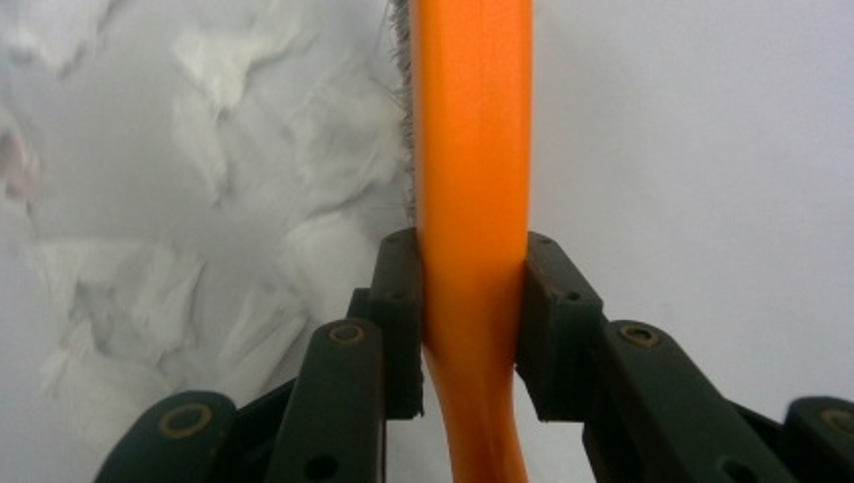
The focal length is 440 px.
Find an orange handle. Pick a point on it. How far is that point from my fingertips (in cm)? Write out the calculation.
Where the fingertips would meet: pixel (460, 266), depth ≈ 11.2 cm
Orange handle: pixel (470, 33), depth ≈ 7.9 cm
Ahead = object depth - fingertip depth = 7.9 - 11.2 = -3.3 cm
Right of the fingertips ≈ -0.1 cm
Down from the fingertips ≈ -4.4 cm
Distance = √(ahead² + right² + down²) = √((-3.3)² + (-0.1)² + (-4.4)²) = 5.5 cm
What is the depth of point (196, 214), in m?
0.173
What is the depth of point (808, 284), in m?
0.192
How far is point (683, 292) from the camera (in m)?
0.187
